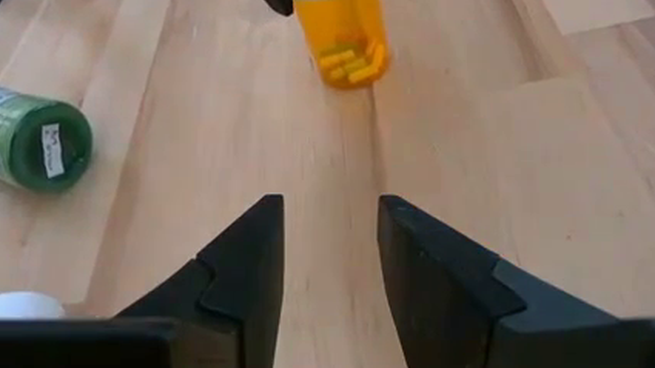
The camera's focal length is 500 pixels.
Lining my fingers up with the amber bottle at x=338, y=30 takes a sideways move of 12 millimetres right.
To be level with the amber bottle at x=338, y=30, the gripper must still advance 133 millimetres.
